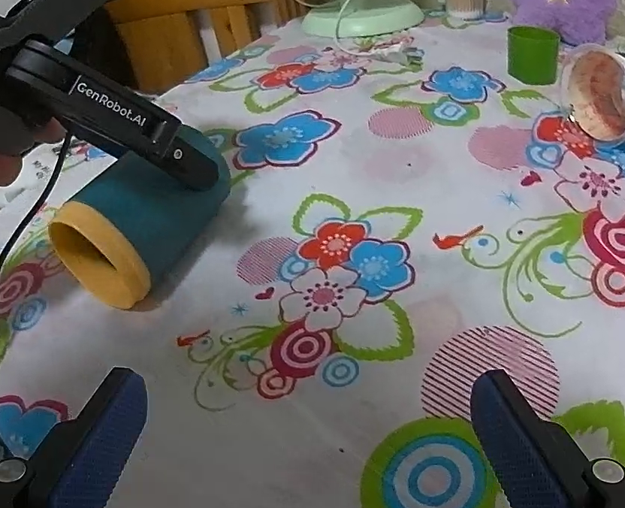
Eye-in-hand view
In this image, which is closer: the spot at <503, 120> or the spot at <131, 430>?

spot at <131, 430>

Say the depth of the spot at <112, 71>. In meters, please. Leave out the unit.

0.960

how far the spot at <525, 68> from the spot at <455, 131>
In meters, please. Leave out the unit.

0.129

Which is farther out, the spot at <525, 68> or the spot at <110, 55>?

spot at <110, 55>

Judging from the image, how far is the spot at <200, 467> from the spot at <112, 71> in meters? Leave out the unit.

1.037

